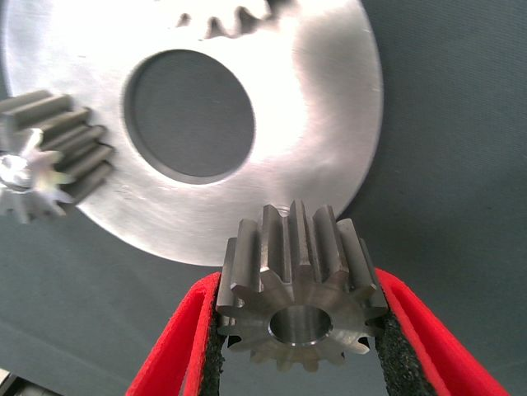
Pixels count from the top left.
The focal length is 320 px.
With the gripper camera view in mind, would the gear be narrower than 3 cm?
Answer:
No.
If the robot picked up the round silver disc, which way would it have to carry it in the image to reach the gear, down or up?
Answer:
Down.
